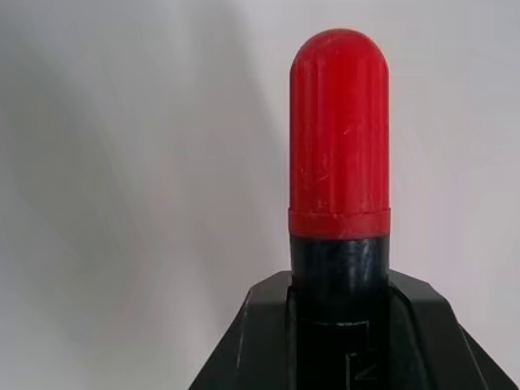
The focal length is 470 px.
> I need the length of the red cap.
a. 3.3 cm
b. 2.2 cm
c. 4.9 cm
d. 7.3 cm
a
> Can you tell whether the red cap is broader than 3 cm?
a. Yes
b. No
b
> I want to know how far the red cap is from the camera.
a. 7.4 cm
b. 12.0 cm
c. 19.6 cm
a
